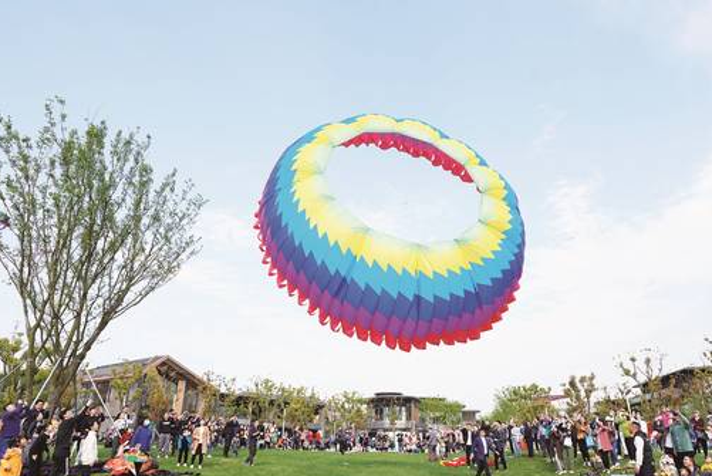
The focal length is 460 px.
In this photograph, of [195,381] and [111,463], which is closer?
[111,463]

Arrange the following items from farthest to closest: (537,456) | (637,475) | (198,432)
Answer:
(537,456) > (198,432) > (637,475)

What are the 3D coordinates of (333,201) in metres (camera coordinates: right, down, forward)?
(-0.38, -0.64, 8.15)

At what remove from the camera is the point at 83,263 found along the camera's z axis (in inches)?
758

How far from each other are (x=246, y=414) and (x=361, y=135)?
6721 centimetres

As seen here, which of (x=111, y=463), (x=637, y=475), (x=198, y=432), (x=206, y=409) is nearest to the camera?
(x=637, y=475)

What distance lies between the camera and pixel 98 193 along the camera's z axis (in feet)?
64.9

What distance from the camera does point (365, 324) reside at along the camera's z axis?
7370mm

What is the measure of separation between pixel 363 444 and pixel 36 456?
1261 inches

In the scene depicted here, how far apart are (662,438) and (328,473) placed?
11.8 m

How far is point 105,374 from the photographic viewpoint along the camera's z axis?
58.1 meters

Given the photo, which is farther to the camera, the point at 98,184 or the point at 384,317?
the point at 98,184

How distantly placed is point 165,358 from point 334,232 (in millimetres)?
49599

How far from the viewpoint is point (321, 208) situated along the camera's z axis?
313 inches

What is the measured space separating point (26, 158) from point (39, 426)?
11.1m

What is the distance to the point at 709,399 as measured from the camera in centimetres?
3792

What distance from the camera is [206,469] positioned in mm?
16803

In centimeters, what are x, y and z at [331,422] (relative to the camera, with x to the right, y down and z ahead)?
(-359, 2831, 6851)

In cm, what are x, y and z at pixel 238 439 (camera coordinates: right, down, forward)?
(-732, 1262, 2819)

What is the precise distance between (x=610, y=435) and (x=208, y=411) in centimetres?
4385

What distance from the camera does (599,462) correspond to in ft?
54.6

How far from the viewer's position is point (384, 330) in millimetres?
7368

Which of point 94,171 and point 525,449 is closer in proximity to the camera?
point 94,171
